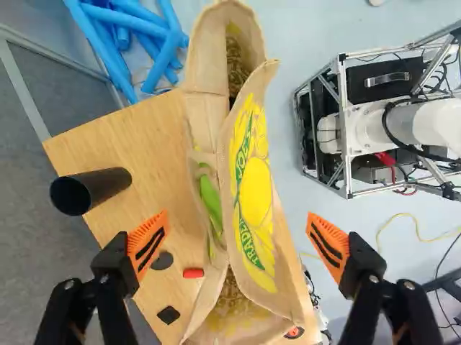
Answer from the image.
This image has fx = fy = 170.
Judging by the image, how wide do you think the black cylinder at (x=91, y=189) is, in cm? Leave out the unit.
8

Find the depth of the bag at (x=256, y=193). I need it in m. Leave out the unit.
0.41

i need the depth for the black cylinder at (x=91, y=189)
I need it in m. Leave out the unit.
0.35

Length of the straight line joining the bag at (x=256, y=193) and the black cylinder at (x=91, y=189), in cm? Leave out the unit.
35

